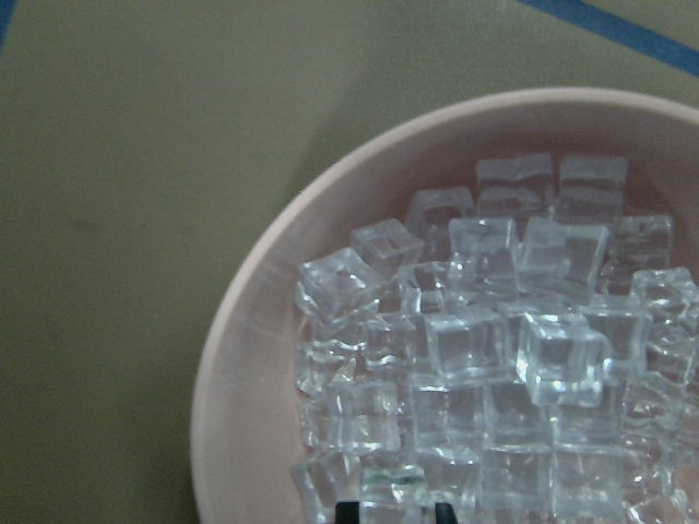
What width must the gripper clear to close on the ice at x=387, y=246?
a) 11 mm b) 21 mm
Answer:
b)
